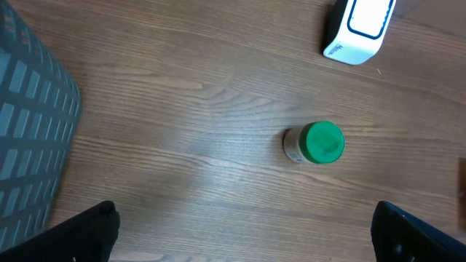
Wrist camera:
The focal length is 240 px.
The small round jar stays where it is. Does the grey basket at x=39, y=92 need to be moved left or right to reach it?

right

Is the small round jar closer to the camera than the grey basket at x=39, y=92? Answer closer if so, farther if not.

farther

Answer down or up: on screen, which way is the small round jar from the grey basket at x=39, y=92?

down

